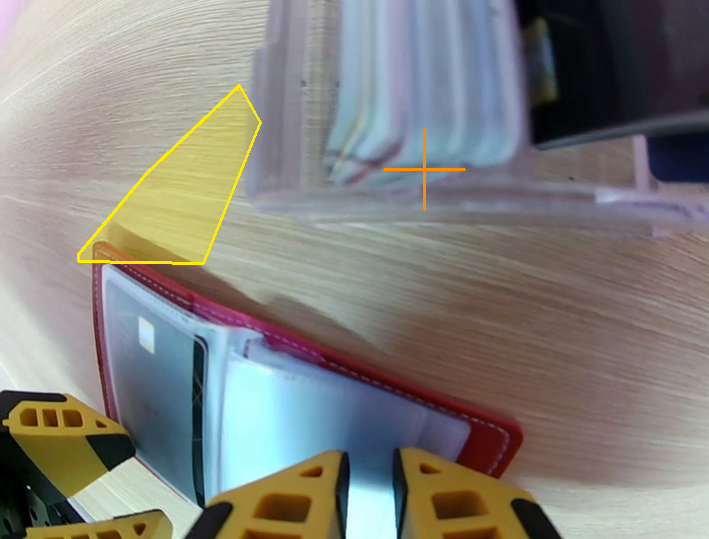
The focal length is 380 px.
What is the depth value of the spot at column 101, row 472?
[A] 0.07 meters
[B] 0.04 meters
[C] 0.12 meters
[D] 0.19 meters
C
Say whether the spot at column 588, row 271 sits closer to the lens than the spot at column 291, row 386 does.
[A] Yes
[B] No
A
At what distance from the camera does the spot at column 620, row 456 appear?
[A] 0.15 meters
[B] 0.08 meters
B
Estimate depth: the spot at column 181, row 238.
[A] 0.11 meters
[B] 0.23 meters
A
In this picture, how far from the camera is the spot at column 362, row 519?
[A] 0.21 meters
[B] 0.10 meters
B
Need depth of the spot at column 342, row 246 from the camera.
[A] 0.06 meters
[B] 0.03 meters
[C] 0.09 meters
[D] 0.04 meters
C
